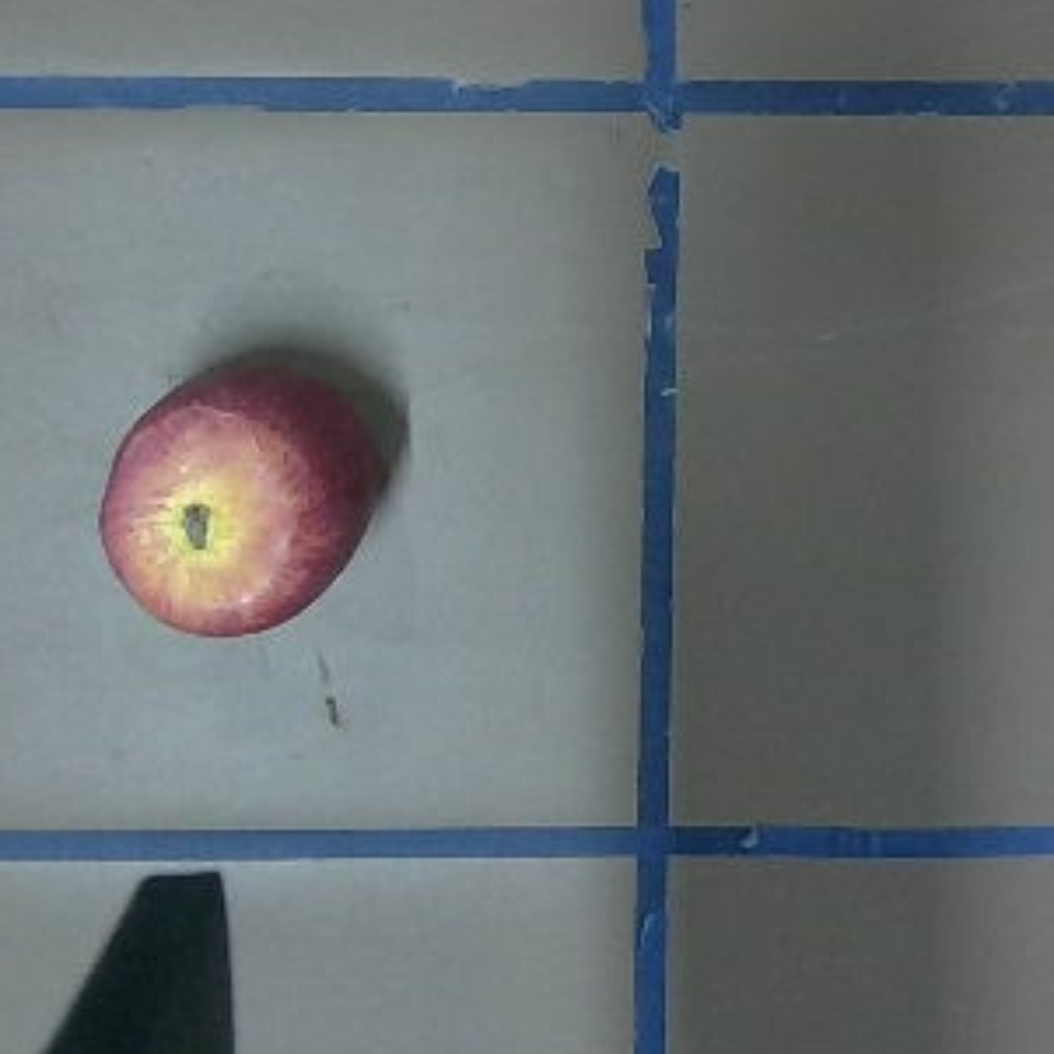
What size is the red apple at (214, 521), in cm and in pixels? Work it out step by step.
Real size ≈ 8.2 cm
Endpoints: (137, 599), (342, 394)
Size in the image = √((342 - 137)² + (599 - 394)²) = 290 px
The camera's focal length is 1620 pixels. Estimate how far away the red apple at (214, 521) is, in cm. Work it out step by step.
Depth = focal length · real size / size in the image = 1620 · 8.2 / 290 = 45.8 cm
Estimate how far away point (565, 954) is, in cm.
52.3
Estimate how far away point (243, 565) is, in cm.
44.5
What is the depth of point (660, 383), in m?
0.500
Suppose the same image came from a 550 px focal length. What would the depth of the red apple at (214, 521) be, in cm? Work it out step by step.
Depth = focal length · real size / size in the image = 550 · 8.2 / 290 = 15.6 cm
